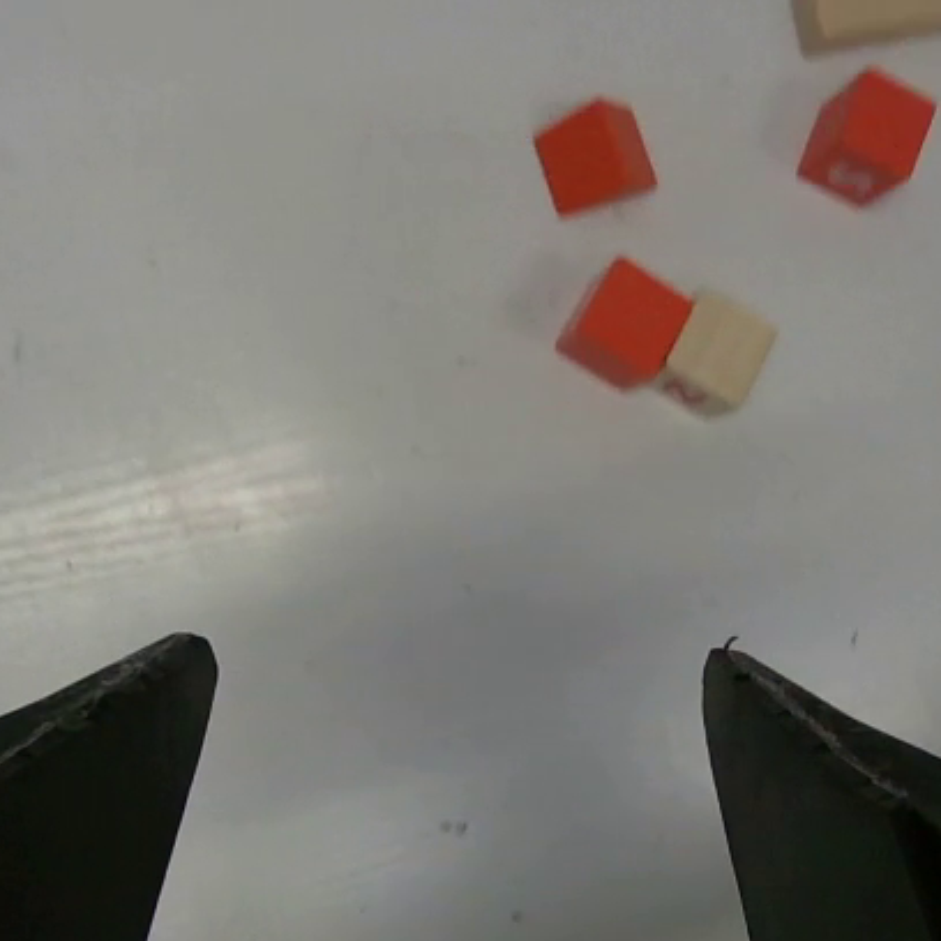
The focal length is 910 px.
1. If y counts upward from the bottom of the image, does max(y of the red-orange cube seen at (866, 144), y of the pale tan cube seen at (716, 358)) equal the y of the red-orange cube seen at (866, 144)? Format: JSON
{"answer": "yes"}
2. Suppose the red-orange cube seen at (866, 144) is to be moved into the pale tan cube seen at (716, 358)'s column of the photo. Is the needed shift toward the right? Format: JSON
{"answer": "no"}
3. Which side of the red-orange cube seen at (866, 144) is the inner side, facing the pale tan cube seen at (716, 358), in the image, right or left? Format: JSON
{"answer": "left"}
